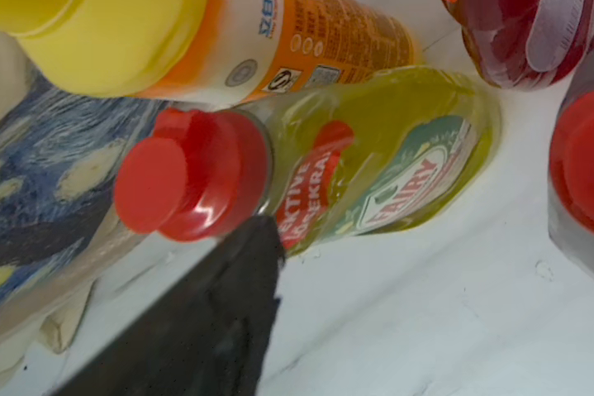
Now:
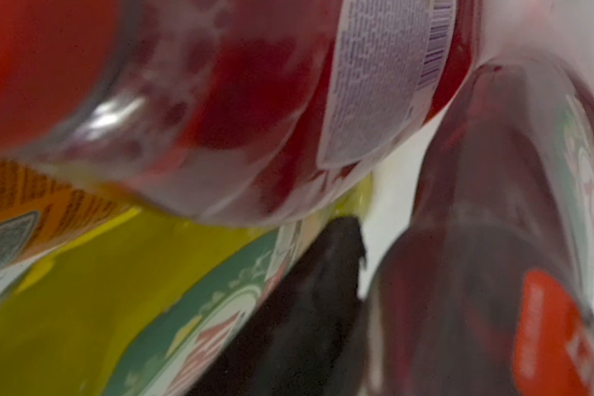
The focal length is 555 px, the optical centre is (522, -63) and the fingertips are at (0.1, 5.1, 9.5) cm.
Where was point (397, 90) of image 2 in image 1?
[554, 39]
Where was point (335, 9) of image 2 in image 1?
out of view
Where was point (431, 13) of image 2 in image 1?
out of view
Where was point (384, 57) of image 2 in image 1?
[553, 15]
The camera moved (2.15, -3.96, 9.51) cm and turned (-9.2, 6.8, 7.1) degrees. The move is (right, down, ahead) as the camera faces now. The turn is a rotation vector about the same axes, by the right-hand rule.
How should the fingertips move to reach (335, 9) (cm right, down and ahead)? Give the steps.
Match in image 1: out of view, so can't triangulate
Estimated depth ≈ 10.1 cm
Right of the camera = (x − centre x) × depth / focal length = (335 − 522) × 10.1 / 555 = -3.4 cm
Down from the camera = (y − centre y) × depth / focal length = (9 − (-63)) × 10.1 / 555 = 1.3 cm
From the fingertips = (right, down, depth) − fingertips = (-3.4, 1.3, 10.1) − (0.1, 5.1, 9.5) = (-3.5, -3.8, 0.6) cm
Between the fingers? no
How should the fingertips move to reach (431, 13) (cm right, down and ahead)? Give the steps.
Match in image 1: out of view, so can't triangulate
Estimated depth ≈ 16.0 cm
Right of the camera ≈ -2.6 cm
Down from the camera ≈ 2.0 cm
From the fingertips = (right, down, depth) − fingertips = (-2.6, 2.0, 16.0) − (0.1, 5.1, 9.5) = (-2.7, -3.1, 6.5) cm
Between the fingers? no
